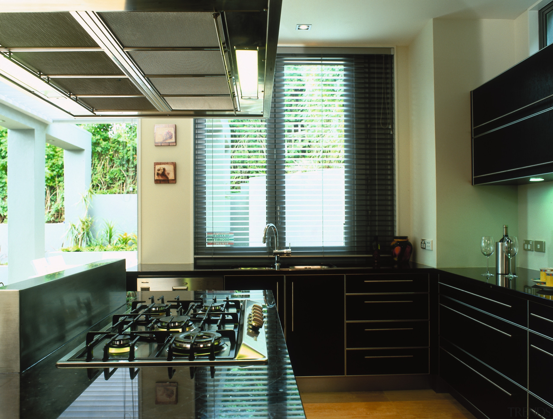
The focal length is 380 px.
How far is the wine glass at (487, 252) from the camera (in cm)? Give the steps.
Opposite edges: (487, 236), (487, 277)
Physical size ~ 29.5 cm
Apparent size = 277 - 236 = 41 px
Distance from the camera = focal length * physical size / apparent size = 380 * 29.5 / 41 = 273.4 cm
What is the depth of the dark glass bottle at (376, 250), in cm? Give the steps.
Opposite edges: (375, 236), (376, 268)
Physical size ~ 27.8 cm
Apparent size = sqrt((376 - 375)**2 + (268 - 236)**2) = 32 px
Distance from the camera = focal length * physical size / apparent size = 380 * 27.8 / 32 = 330.1 cm
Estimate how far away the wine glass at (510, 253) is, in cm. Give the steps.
Opposite edges: (510, 236), (510, 278)
Physical size ~ 28.7 cm
Apparent size = 278 - 236 = 42 px
Distance from the camera = focal length * physical size / apparent size = 380 * 28.7 / 42 = 259.7 cm
